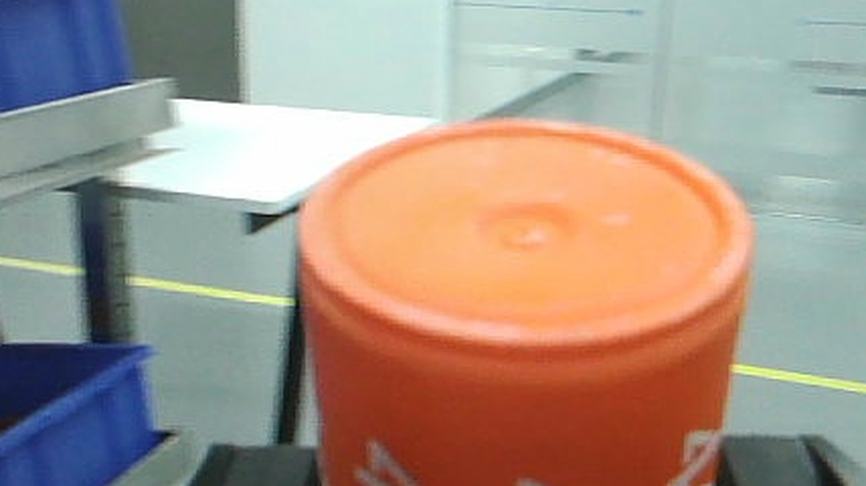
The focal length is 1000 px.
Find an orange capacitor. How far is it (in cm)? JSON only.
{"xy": [521, 430], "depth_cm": 7.9}
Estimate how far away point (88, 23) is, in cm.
124.5
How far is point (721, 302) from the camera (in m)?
0.083
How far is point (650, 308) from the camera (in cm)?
8.0
